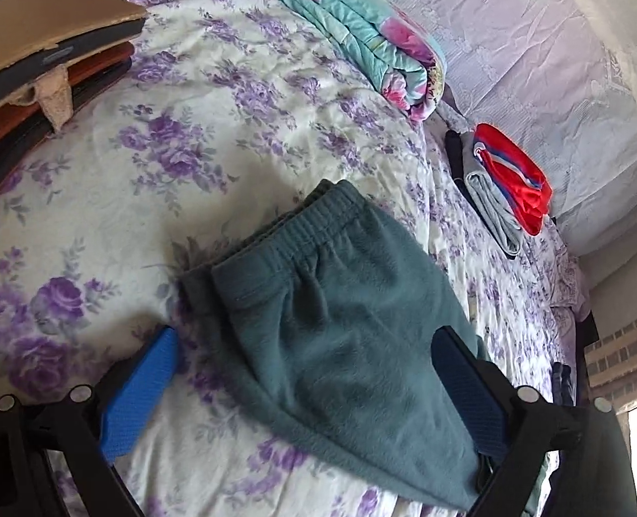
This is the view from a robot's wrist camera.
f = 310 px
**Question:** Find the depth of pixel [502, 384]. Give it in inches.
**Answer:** 2.8 in

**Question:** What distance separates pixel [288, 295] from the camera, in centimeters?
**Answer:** 11.6 cm

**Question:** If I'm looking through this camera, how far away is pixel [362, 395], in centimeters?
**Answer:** 12.6 cm

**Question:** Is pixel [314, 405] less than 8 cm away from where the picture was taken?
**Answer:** no

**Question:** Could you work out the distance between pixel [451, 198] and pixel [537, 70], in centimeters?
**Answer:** 60.1 cm

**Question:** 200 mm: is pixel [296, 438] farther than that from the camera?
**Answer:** no

